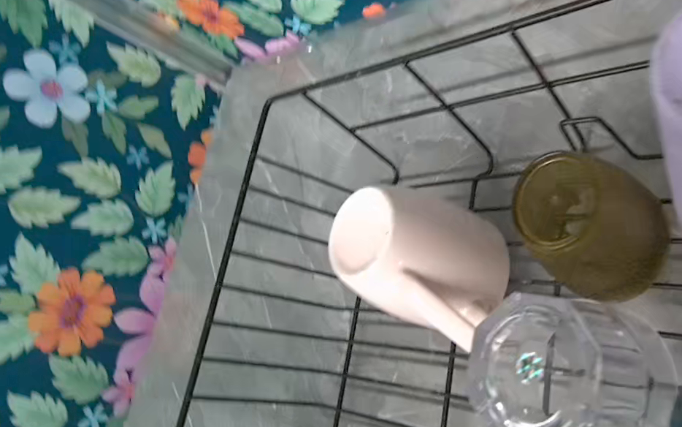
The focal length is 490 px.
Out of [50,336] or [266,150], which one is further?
[50,336]

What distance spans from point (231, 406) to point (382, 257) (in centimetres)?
36.4

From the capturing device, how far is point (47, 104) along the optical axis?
76.8 cm

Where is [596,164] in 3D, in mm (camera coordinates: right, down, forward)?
(121, -22, 212)

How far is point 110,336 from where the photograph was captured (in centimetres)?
80.4

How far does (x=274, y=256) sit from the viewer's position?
1.931 feet

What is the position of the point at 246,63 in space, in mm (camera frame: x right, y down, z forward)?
(-139, -226, 852)

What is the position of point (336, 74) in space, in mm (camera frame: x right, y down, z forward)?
(1, -157, 608)

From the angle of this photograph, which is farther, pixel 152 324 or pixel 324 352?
pixel 152 324

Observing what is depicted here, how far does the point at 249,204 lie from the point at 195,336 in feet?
0.54

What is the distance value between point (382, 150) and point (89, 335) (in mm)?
517

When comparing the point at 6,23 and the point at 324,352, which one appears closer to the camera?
the point at 324,352

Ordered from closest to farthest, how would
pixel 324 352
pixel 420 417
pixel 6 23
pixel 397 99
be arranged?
1. pixel 420 417
2. pixel 324 352
3. pixel 397 99
4. pixel 6 23

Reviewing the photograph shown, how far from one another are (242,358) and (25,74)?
1.517 feet

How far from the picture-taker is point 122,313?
0.81m

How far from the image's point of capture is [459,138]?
0.43m

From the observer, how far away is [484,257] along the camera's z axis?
30.4cm

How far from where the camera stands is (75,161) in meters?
0.79

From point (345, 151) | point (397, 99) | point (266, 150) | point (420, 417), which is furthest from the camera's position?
point (266, 150)

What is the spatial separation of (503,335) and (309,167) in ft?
1.32

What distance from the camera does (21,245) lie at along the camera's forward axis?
2.455 ft

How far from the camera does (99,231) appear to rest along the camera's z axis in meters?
0.80

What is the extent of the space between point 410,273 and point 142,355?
2.159 ft
